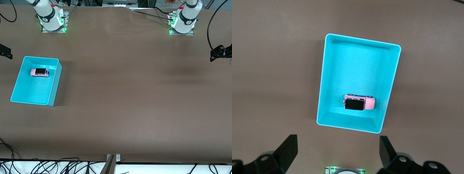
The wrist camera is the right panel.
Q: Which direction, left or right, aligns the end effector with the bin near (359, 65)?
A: Right
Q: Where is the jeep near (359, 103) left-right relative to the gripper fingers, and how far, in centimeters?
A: 5.2cm right
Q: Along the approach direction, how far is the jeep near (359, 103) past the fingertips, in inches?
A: 14.2in
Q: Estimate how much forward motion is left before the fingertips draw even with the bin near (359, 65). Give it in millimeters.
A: 383mm
